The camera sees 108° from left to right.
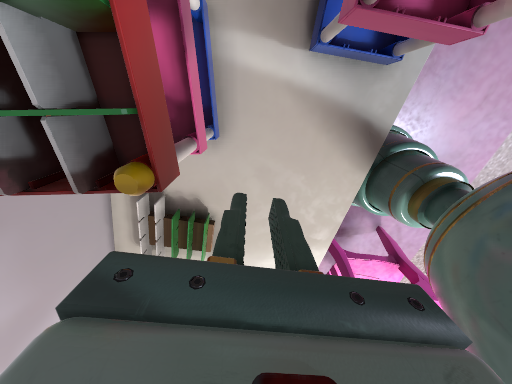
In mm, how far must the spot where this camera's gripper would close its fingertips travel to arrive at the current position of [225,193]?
303

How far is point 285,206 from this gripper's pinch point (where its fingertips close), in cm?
2.5

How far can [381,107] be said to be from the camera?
0.375 meters

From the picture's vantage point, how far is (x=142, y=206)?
41.2 centimetres

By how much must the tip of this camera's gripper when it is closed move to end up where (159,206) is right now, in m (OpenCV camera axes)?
(-0.218, 0.021, 0.263)

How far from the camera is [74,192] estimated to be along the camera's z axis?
123 millimetres

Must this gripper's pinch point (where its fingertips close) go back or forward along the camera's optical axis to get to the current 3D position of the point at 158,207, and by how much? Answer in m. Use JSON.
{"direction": "forward", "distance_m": 0.258}

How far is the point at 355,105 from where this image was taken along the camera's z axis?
373 millimetres

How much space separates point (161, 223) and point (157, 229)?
2.1 centimetres

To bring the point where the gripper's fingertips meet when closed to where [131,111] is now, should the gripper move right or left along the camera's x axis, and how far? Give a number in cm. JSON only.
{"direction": "left", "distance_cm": 7.5}

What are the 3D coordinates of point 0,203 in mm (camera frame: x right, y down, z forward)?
(-339, 15, 246)

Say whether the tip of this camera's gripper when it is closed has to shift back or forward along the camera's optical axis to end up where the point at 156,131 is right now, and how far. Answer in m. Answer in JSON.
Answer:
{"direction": "back", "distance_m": 0.022}

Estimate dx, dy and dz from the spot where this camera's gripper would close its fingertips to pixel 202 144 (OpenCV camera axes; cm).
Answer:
(-7.4, -7.6, 10.0)

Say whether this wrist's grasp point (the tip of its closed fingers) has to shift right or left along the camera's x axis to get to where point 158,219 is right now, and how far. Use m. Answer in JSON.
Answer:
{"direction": "left", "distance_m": 0.224}

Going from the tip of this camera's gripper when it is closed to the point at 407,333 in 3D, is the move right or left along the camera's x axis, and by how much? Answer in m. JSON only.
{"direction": "right", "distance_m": 0.041}

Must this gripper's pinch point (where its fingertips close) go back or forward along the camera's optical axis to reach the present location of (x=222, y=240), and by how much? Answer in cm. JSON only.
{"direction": "back", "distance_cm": 6.1}

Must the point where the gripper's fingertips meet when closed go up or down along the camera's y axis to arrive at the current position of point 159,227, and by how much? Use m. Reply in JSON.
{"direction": "down", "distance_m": 0.072}

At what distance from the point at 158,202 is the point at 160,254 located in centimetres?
15.3

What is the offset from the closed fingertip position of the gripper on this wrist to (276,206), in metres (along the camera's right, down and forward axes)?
(0.013, -0.001, -0.017)
